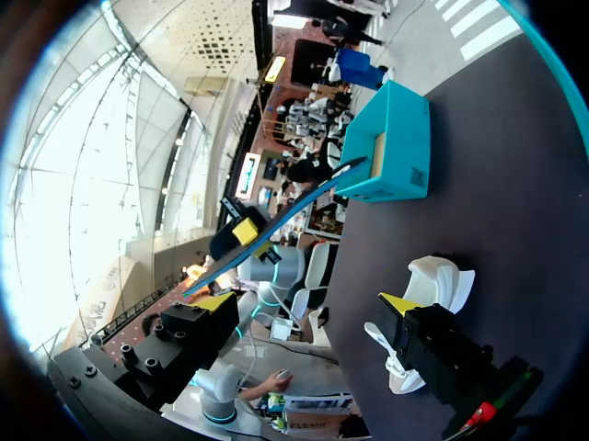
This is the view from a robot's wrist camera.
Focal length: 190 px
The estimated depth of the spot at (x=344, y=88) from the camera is 4.37 m.
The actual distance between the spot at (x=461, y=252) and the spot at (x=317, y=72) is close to 6.90 m.
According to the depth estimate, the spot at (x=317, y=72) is 4.89 m from the camera.
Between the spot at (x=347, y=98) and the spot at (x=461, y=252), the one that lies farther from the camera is the spot at (x=347, y=98).
